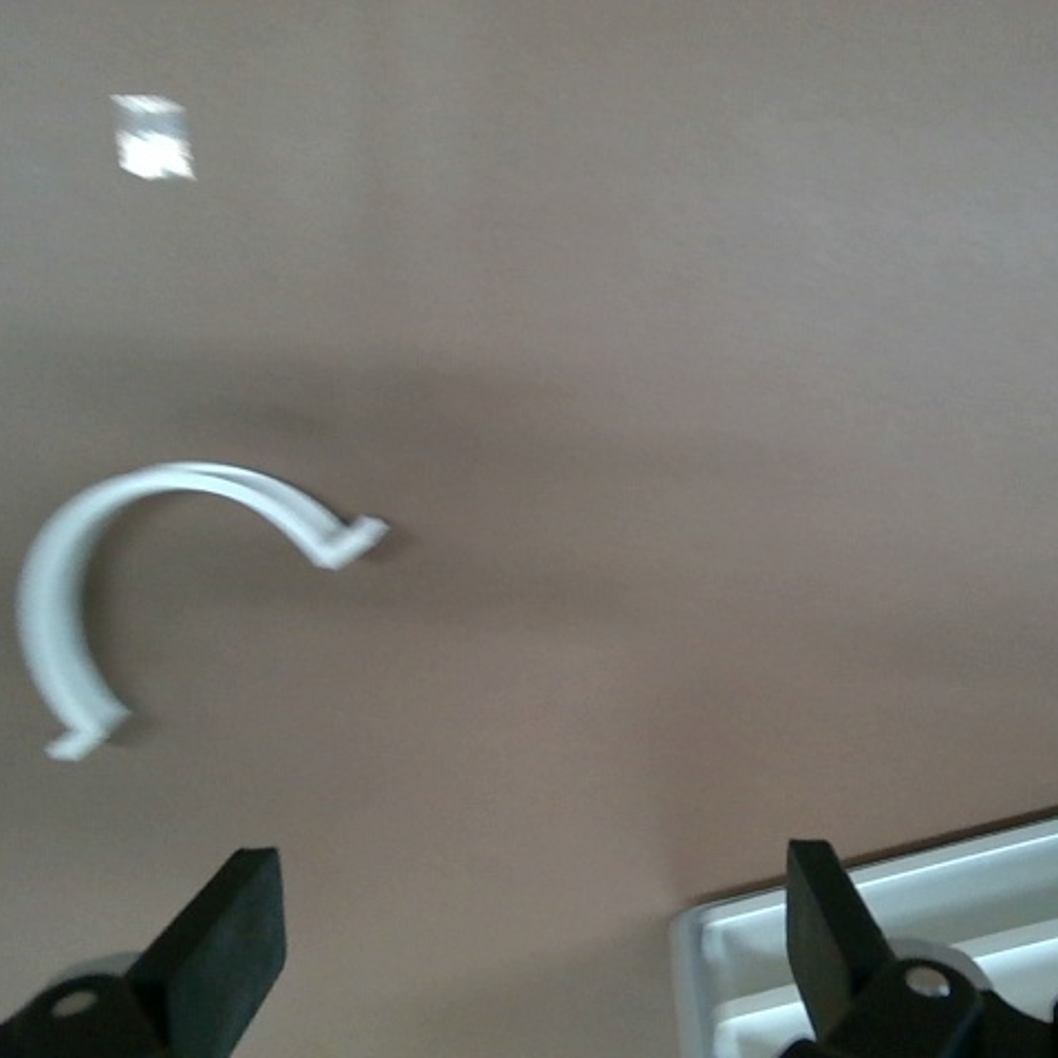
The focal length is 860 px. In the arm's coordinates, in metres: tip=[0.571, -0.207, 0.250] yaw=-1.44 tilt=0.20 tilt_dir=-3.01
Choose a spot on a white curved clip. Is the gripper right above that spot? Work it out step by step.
White curved clip: at (69, 682)
Where the gripper would land: (570, 513)
Offset right in the image ≈ -0.247 m
Offset up in the image ≈ -0.075 m
Image right, in the arm's axes = (cos(yaw), sin(yaw)) = (cos(-1.44), sin(-1.44)) = (0.130, -0.991)
Image up, in the arm's axes = (-sin(yaw), cos(yaw)) = (0.991, 0.130)
Move = offset right * image right + offset up * image up = -0.247 * (0.130, -0.991) + (-0.075) * (0.991, 0.130) = (-0.106, 0.235) m
New position = tip + move = (0.571, -0.207) + (-0.106, 0.235) = (0.465, 0.028) m
Distance to move = sqrt((-0.106)^2 + 0.235^2) = 0.258 m
Lined up (within 0.02 m)? 0.258 >= 0.02, so no
